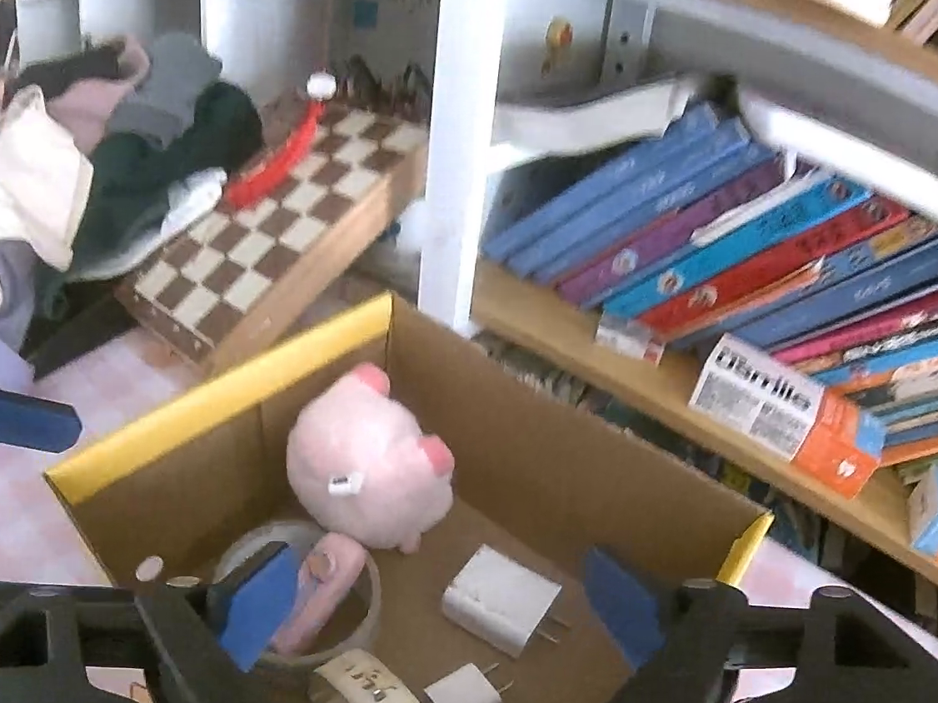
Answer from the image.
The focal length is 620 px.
Q: To slip past the yellow-rimmed cardboard box at (227, 384) without contact, should the gripper travel along the left or right part of the frame?
(A) right
(B) left
A: (A)
Q: Would shoving the yellow-rimmed cardboard box at (227, 384) leftward bring it closer to the middle of the picture?
(A) no
(B) yes
A: (A)
